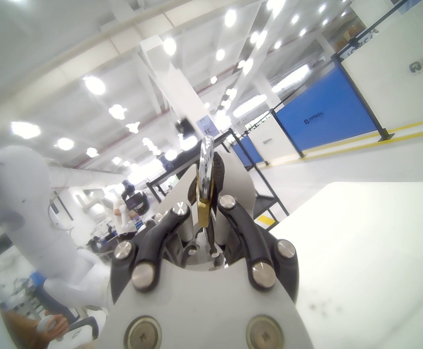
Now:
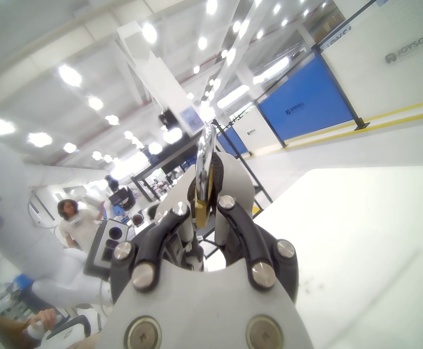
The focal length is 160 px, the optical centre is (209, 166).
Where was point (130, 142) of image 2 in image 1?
[147, 149]
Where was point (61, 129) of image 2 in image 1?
[85, 135]
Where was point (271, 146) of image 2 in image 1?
[288, 156]
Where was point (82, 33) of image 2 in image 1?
[108, 46]
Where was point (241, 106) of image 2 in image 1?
[258, 115]
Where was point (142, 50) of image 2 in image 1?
[163, 62]
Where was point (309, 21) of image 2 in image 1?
[328, 31]
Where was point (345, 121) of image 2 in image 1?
[368, 132]
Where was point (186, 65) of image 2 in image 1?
[203, 75]
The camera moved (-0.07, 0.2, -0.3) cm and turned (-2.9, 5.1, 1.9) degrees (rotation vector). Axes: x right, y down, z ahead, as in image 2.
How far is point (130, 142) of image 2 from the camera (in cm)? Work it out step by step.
In image 1: (147, 149)
Lens distortion: small
Without the rotation = (147, 149) rotated by (2.9, -5.1, -1.9) degrees = (129, 142)
Parallax in x = 129 − 130 = -1 px, too small to triangulate
Depth ≈ 591.7 cm
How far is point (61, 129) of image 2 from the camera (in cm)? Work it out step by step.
In image 1: (85, 135)
Lens distortion: too large to triangulate
Depth ≈ 407.6 cm
